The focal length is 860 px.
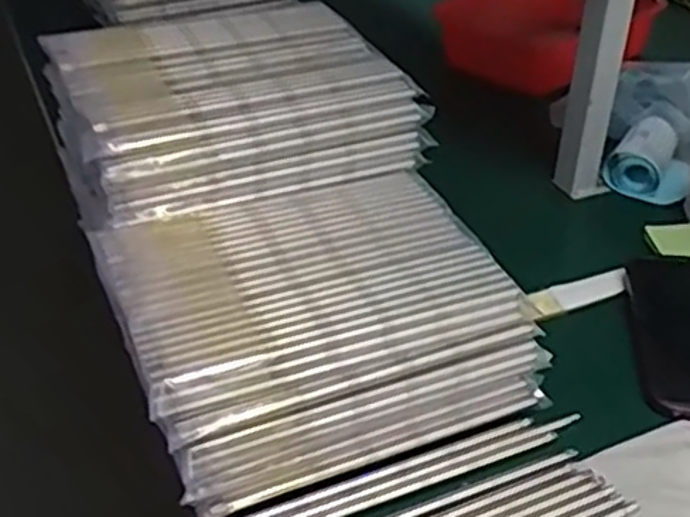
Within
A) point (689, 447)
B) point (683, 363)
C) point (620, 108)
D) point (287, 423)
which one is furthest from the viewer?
point (620, 108)

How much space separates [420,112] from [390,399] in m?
0.235

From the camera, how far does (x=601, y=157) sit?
839 mm

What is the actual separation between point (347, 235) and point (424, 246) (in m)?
0.060

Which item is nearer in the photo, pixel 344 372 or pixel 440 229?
pixel 344 372

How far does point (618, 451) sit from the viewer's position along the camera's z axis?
0.561 meters

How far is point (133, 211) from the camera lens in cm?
59.1

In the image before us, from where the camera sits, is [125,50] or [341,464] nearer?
[341,464]

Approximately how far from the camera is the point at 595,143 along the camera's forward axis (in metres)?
0.819

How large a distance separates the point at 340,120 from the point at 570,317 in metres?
0.244

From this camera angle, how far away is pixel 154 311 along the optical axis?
0.523 m

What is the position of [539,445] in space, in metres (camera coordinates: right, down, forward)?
(0.129, 0.124, 0.568)

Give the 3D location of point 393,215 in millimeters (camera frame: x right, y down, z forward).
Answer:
(36, -32, 628)

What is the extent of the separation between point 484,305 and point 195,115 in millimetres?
238

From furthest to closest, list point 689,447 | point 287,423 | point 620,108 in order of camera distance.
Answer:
point 620,108
point 689,447
point 287,423

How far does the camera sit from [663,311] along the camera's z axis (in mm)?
675

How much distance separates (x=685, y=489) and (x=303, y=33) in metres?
0.440

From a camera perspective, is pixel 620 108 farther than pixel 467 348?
Yes

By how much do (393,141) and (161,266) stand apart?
20.2 centimetres

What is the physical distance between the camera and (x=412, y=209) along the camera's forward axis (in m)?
0.629

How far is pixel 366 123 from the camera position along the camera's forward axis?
63.4cm

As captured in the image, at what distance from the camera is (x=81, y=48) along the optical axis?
2.162ft

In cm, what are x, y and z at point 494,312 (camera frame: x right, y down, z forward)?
(9.4, 3.4, 54.0)
